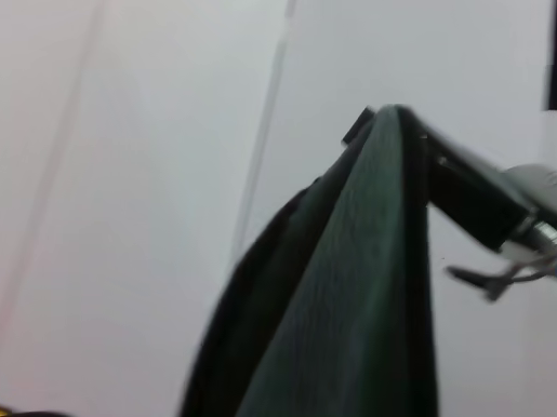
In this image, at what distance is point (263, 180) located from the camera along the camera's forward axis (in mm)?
957

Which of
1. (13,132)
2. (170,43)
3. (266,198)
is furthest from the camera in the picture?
(266,198)

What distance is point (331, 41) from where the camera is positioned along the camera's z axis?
3.397ft

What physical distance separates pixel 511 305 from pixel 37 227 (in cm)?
59.2

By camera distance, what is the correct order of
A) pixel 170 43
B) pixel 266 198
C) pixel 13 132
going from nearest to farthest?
1. pixel 13 132
2. pixel 170 43
3. pixel 266 198

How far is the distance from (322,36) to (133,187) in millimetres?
487

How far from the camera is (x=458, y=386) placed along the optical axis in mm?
837

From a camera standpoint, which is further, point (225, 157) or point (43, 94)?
point (225, 157)

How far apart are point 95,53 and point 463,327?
0.561 metres

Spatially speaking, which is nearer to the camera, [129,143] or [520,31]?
[129,143]

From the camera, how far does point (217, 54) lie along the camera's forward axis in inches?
33.18

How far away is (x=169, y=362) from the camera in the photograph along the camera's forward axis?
0.741 m

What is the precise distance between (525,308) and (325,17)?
538 millimetres

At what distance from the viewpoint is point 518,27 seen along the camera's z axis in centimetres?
98.9

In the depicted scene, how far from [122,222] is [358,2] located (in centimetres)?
59.1

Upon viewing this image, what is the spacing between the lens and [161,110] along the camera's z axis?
732 mm

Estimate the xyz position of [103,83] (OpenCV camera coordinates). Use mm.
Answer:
(-173, -124, 652)

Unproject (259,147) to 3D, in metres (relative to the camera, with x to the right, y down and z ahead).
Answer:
(-0.028, -0.089, 0.955)

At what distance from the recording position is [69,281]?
615mm

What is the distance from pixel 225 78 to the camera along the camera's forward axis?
860 mm

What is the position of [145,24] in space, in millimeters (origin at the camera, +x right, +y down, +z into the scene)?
(-143, -199, 710)

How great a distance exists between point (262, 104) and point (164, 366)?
1.350 feet
